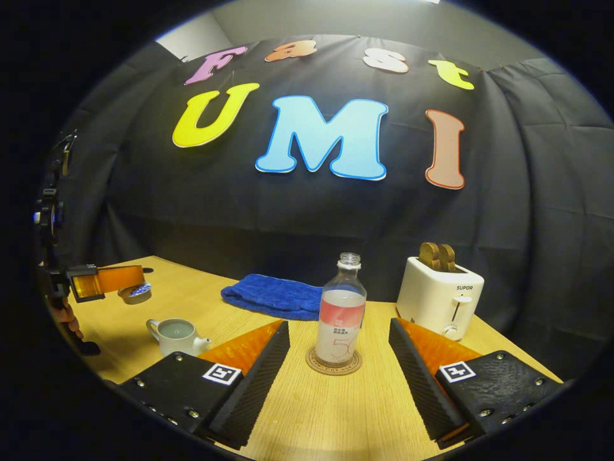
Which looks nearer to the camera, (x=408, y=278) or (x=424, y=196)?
(x=408, y=278)

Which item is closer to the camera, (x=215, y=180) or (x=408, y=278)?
(x=408, y=278)

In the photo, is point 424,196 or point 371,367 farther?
point 424,196

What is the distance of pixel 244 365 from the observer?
7.9 cm

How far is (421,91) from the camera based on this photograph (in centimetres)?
44.6

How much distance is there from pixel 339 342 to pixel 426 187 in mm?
466

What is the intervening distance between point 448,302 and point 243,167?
56.7 cm

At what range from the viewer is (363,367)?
8.88 inches

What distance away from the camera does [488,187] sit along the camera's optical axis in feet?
1.37

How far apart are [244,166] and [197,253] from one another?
1.049ft

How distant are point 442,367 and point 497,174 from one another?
697mm

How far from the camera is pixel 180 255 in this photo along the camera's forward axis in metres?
0.58

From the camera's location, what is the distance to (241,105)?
0.51 m

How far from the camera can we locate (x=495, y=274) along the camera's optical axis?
1.342 feet

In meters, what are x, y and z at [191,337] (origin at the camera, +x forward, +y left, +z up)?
(0.181, 0.144, -0.139)

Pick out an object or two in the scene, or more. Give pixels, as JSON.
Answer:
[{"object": "wooden table", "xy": [336, 410]}, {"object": "water bottle", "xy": [341, 320]}]

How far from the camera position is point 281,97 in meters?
0.49

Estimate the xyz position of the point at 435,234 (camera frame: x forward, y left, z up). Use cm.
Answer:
(45.9, -33.4, -1.1)
